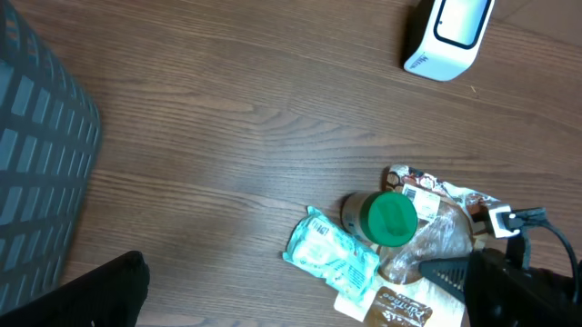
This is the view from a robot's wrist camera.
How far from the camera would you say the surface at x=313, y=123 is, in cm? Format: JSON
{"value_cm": 42.9}

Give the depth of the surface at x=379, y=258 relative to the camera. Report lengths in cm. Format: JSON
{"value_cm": 40.0}

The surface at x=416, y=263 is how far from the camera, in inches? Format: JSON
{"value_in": 16.2}

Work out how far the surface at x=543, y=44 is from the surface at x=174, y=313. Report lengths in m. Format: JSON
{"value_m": 0.756}

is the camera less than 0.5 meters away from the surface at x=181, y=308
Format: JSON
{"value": true}

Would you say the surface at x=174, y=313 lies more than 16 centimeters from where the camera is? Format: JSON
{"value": true}

